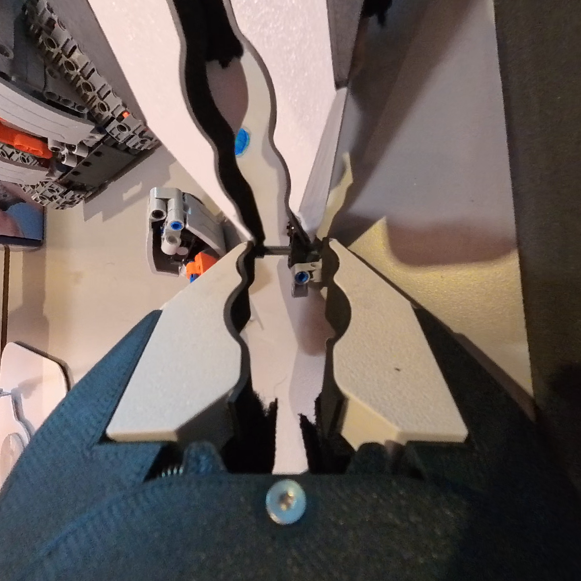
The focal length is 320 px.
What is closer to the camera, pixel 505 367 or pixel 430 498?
pixel 430 498

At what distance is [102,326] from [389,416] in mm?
265

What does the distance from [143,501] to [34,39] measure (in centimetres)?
23.7

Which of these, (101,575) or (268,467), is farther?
(268,467)

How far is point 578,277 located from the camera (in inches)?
3.61

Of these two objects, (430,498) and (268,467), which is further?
(268,467)

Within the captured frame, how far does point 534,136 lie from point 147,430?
5.24 inches

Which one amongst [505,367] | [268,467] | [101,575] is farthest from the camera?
[268,467]

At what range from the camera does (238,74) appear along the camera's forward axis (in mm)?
139

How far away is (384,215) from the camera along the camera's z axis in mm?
140

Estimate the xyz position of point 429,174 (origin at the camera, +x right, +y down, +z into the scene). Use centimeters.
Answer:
(5.6, -4.7, 12.9)

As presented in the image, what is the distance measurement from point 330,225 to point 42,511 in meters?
0.134

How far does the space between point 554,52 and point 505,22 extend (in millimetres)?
24

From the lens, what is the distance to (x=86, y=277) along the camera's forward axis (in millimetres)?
284

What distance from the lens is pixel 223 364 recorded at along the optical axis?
77 millimetres

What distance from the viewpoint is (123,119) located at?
19.0 centimetres

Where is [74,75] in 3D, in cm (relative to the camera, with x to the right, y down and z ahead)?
(-12.1, -12.1, 17.6)

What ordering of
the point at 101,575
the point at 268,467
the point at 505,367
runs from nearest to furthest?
1. the point at 101,575
2. the point at 505,367
3. the point at 268,467

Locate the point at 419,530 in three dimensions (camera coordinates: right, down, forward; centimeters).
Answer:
(1.8, 3.4, 4.8)

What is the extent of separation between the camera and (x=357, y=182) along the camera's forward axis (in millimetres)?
146

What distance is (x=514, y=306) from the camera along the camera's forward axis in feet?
0.374

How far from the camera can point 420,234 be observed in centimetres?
13.1

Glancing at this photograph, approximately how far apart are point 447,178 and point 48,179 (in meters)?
0.263
